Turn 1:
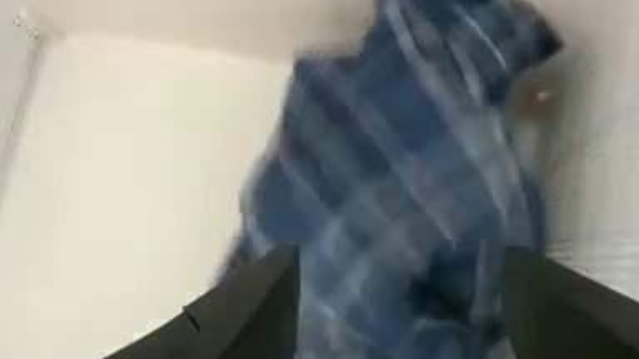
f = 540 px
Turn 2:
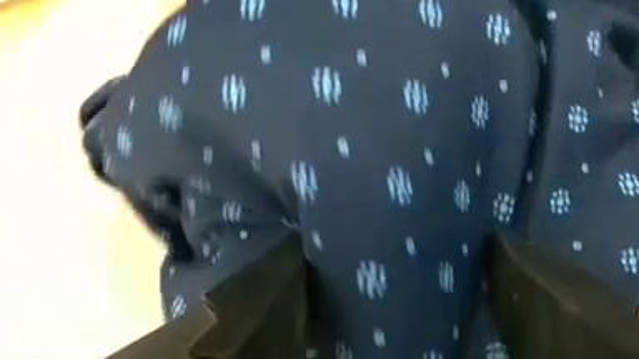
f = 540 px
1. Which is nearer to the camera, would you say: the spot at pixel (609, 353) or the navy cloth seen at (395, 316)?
the spot at pixel (609, 353)
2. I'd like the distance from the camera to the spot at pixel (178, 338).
2.6 in
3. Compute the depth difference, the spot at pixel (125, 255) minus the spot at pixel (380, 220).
8.7 in
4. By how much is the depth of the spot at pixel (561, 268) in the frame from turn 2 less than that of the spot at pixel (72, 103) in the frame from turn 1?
11.0 in
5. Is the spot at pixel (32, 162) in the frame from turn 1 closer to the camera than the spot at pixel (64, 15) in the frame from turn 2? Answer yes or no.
yes
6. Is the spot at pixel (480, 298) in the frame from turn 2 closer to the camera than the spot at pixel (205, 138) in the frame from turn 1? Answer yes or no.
yes
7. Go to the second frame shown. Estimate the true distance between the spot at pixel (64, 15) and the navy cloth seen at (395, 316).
16.4 in
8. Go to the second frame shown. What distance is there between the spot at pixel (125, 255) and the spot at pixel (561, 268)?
11.0 in
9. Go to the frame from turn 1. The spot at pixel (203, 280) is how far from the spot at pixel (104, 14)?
6.8 in
